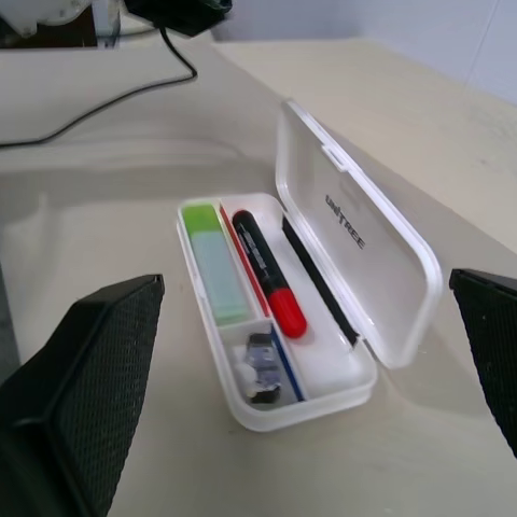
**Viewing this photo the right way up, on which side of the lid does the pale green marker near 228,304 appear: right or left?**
left

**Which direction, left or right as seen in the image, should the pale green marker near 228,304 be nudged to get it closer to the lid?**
right

